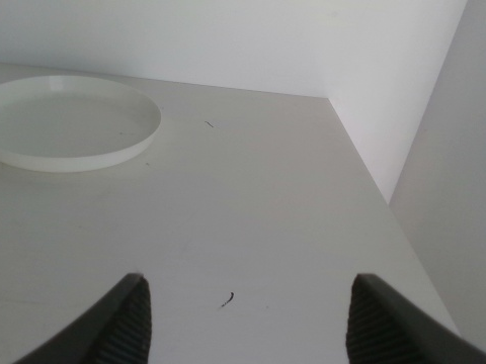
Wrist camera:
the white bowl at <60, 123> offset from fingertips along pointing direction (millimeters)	372
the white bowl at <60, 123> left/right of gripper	left
